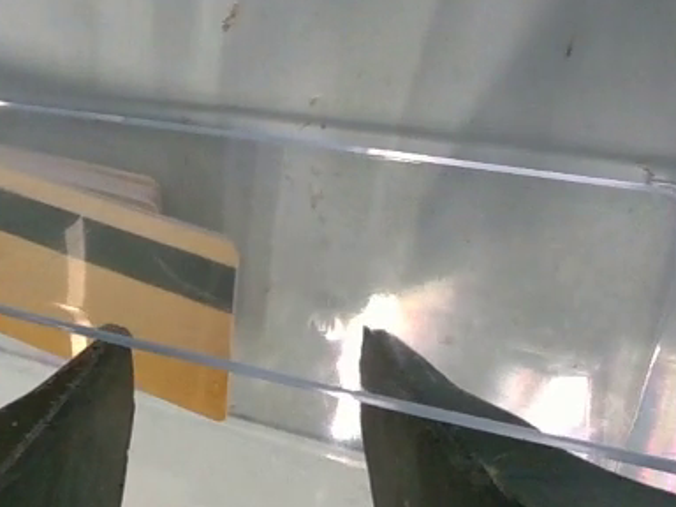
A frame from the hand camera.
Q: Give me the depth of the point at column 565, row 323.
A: It's 154 millimetres away.
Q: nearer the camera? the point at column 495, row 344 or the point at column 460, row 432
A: The point at column 460, row 432 is closest.
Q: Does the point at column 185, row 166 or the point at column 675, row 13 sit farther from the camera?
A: I think the point at column 185, row 166.
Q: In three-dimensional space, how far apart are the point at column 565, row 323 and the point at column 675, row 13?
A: The distance is about 62 millimetres.
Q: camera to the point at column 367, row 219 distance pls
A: Around 155 millimetres.
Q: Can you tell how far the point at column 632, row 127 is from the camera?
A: Its depth is about 128 millimetres.
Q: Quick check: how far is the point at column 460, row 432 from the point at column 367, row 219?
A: 65 millimetres
